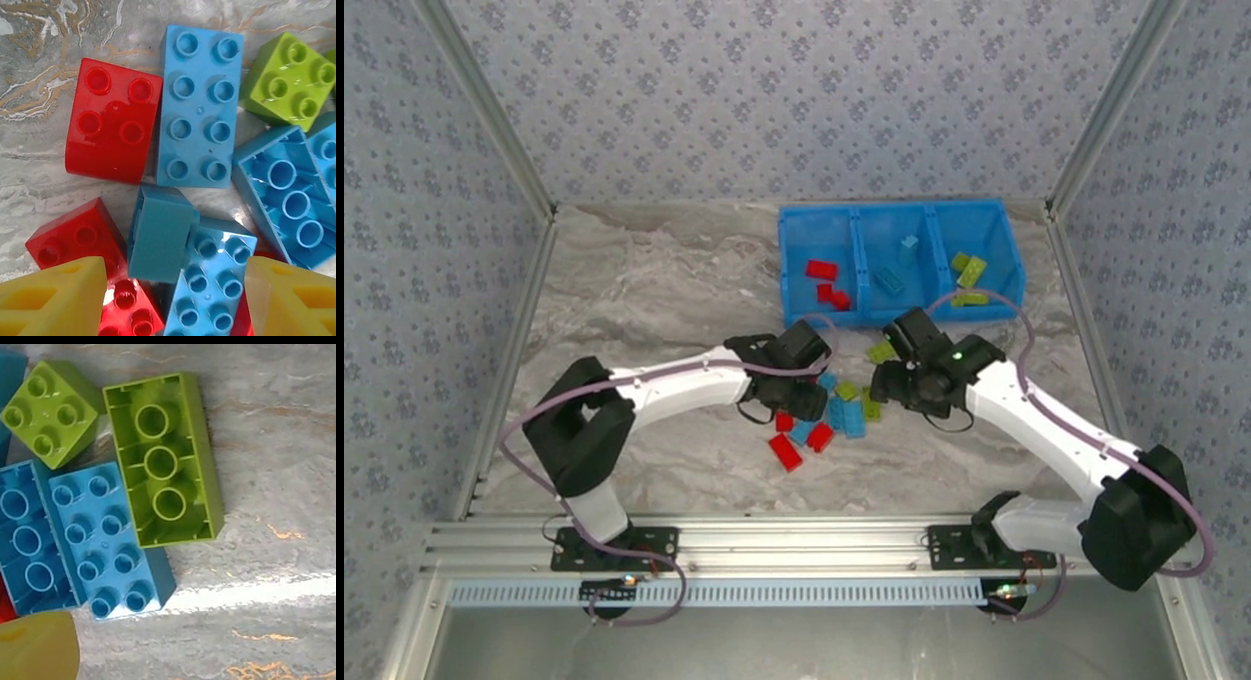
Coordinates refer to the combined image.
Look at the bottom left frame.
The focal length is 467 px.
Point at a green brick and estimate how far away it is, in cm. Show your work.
Location: (163, 457)
Edges: (149, 378), (183, 542)
Apparent size = √((183 − 149)² + (542 − 378)²) = 167 px
Real size ≈ 6.3 cm
Distance from the camera = focal length × real size / apparent size = 467 × 6.3 / 167 = 17.6 cm
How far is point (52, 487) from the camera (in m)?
0.187
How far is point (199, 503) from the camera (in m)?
0.186
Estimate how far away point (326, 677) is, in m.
0.201
